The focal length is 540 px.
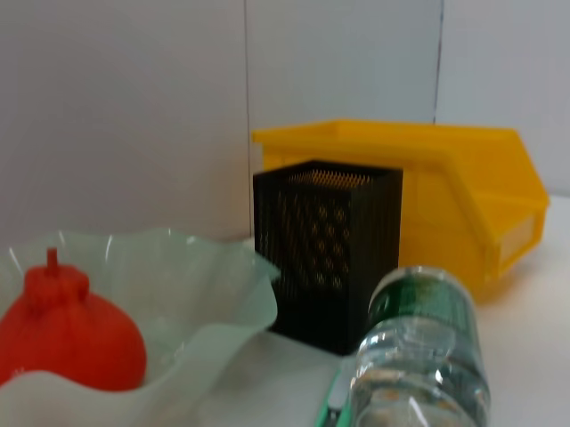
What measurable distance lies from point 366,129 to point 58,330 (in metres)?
0.38

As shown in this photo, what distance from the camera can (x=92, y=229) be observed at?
0.44 metres

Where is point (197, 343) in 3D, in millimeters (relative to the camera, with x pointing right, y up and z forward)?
(-35, -56, 235)

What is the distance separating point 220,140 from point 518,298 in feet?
0.97

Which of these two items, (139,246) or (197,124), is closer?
(139,246)

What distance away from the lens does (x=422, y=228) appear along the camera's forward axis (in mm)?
401

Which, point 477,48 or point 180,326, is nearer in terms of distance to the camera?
point 180,326

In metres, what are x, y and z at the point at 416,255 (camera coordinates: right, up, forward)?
(0.104, -0.030, 0.411)

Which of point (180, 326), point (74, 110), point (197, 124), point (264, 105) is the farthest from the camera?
point (264, 105)

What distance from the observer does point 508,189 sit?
0.48 m

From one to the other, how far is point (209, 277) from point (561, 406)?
0.22 meters

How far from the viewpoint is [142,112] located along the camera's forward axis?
45.3 centimetres

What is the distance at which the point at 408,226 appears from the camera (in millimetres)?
408

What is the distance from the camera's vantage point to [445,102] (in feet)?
2.73

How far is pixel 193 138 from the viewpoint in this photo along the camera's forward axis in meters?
0.50

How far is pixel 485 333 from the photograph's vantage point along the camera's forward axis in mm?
367

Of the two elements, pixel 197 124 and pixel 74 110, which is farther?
pixel 197 124

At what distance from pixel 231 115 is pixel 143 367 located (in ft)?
0.96

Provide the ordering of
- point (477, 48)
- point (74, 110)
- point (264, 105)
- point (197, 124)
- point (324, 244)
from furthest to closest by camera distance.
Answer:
point (477, 48) → point (264, 105) → point (197, 124) → point (74, 110) → point (324, 244)

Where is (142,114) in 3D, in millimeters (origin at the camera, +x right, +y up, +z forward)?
(-113, 85, 453)

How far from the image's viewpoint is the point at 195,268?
1.261 feet

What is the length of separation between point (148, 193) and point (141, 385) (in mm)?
205

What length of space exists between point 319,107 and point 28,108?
0.34 metres
